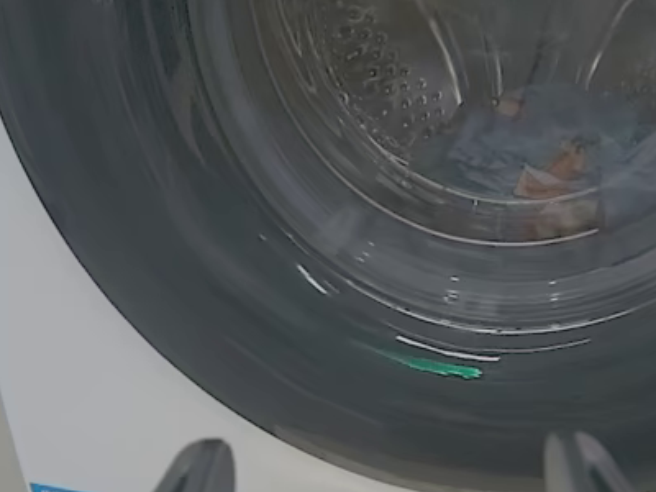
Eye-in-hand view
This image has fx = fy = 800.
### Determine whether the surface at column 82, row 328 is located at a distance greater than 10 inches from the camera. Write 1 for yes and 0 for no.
1

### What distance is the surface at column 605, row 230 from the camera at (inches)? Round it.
around 16 inches

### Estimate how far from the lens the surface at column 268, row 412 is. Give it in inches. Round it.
around 17 inches

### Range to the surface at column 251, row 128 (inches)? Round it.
around 17 inches

